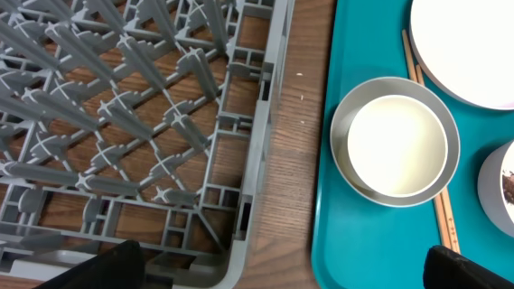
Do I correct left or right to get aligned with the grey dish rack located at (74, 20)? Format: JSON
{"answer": "left"}
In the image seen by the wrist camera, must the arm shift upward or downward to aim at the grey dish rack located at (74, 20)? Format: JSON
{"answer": "up"}
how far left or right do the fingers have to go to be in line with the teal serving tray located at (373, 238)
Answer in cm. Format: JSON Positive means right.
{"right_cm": 8.8}
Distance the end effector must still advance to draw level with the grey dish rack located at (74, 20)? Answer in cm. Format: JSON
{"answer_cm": 24.7}
